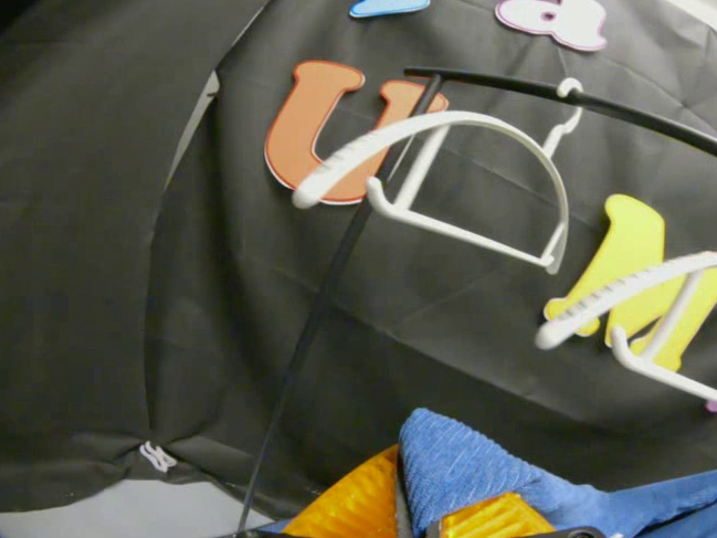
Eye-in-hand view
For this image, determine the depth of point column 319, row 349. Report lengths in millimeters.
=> Point column 319, row 349 sits about 630 mm away.
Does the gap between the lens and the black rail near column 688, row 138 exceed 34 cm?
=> No.
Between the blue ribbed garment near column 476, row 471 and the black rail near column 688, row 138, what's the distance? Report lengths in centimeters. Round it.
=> About 27 cm apart.
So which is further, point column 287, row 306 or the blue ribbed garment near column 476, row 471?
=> That would be point column 287, row 306.
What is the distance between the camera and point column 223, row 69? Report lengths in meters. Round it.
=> 0.57 m, roughly.
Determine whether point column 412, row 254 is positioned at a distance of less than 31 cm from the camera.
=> No.
